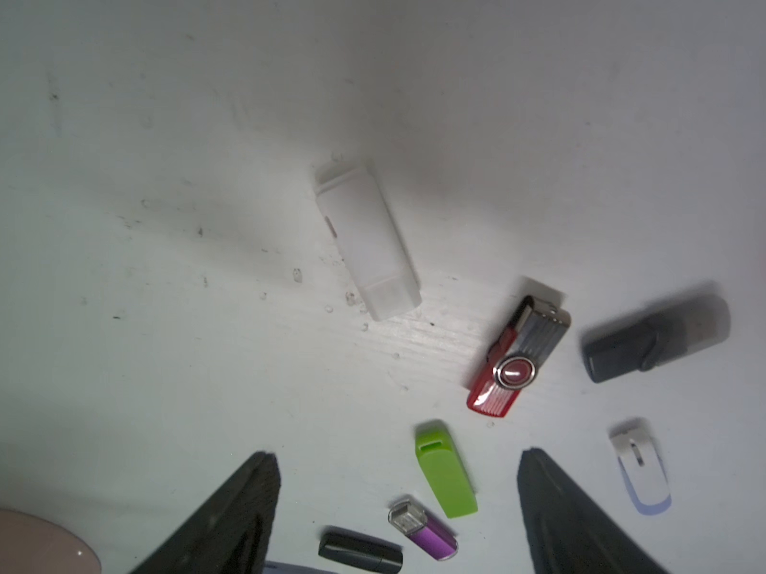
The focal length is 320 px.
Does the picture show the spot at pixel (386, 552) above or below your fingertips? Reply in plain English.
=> In the picture, the spot at pixel (386, 552) is below the fingertips.
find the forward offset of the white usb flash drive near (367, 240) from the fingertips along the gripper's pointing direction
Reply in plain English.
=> Around 4.7 centimetres to go.
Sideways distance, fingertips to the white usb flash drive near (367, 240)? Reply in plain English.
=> It's 1.3 centimetres left.
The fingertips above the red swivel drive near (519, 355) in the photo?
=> No.
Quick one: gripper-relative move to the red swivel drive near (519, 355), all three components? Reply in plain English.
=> The move is 4.6 centimetres right, 0.7 centimetres up and 4.0 centimetres forward.
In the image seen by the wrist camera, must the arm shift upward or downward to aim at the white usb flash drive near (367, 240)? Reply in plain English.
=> Head up to aim at the white usb flash drive near (367, 240).
